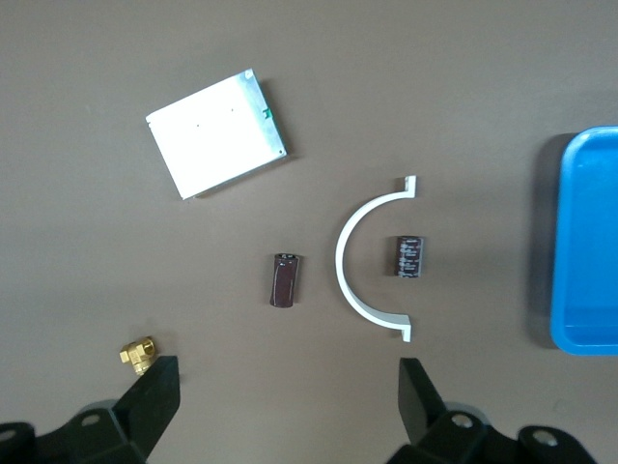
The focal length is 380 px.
What distance separates the surface at [20, 90] from the surface at [159, 240] (millimeters)? Roughly is fine. Leave out the unit.
=> 242
The surface at [558, 188] to the surface at [216, 135], how far (millimeters)? Roughly is fine. Leave out the unit.
=> 386
Camera distance of the surface at [20, 90] (millimeters)? Roughly is fine. Leave out the unit.
=> 448
What's the z-distance of the surface at [558, 188] from the camera (millimeters)? Roughly is fine. Leave out the unit.
=> 417
How far into the scene is the surface at [598, 331], counting from the camera (millimeters)? Roughly is fine. Leave out the unit.
=> 457
How much distance separates the camera from the surface at [416, 68] (millimeters)? Roughly is fine. Leave out the unit.
=> 426
Tell me the distance from the camera to the surface at [172, 70]. Report lengths in millimeters. Roughly is fine. Leave out the unit.
=> 437
